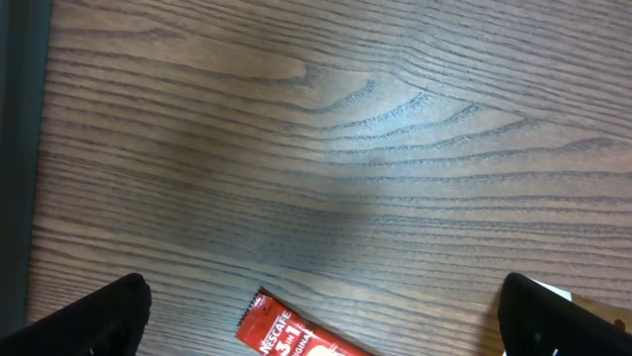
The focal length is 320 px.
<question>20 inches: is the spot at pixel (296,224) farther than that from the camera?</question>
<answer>No.</answer>
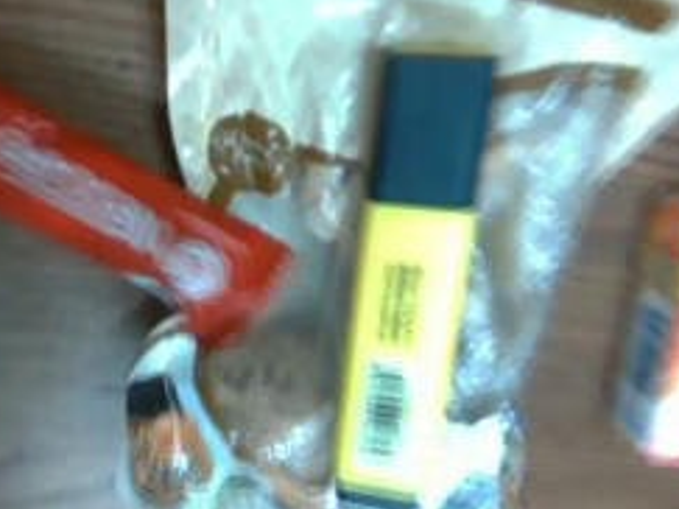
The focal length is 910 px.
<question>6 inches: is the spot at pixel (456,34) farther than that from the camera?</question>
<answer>Yes.</answer>
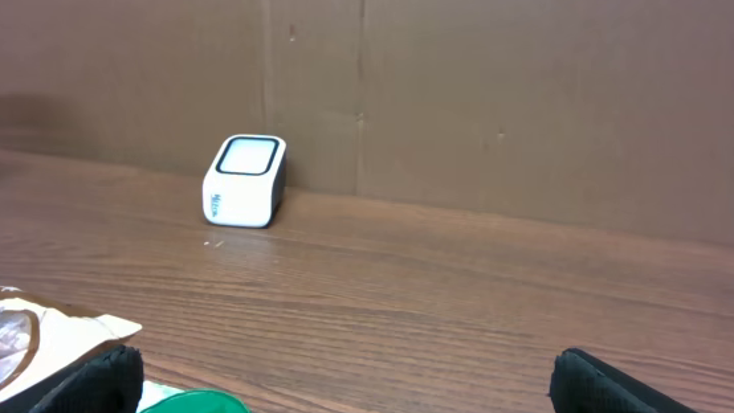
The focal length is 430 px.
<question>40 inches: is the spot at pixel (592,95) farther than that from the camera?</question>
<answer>No.</answer>
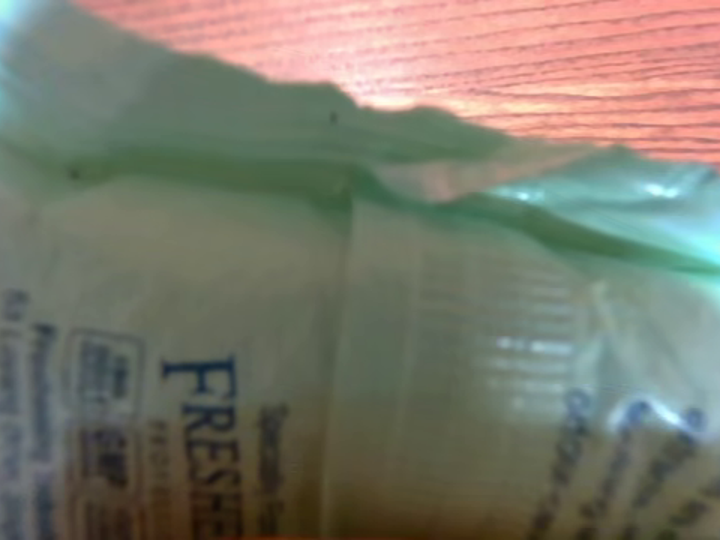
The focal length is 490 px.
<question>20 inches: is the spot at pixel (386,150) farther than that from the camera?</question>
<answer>No.</answer>
